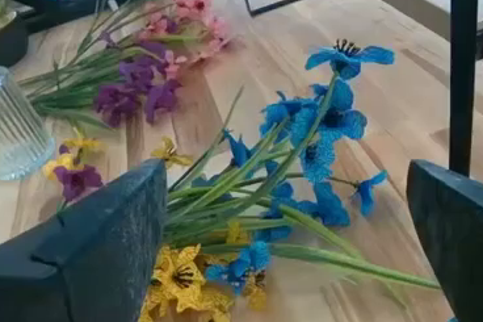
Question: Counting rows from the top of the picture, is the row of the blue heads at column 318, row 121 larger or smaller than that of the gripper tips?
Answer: smaller

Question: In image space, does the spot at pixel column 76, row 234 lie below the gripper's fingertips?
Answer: yes

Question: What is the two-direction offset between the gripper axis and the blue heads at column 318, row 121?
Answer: 21 millimetres to the right and 25 millimetres down

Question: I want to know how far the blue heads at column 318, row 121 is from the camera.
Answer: ~205 millimetres

